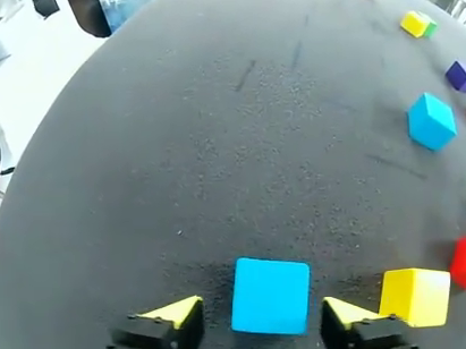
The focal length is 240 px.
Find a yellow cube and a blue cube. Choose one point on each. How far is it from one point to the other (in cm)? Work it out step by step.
Yellow cube: at (415, 294), depth ≈ 9.5 cm
Blue cube: at (271, 288), depth ≈ 9.6 cm
Difference in the image plane ≈ 7.3 cm
Depth difference = 9.6 - 9.5 = 0.1 cm
Straight-line distance = sqrt(difference in the image plane^2 + depth difference^2) = sqrt(7.3^2 + 0.1^2) = 7.3 cm
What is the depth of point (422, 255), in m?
0.133
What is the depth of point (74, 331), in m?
0.101
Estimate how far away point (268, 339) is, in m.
0.114
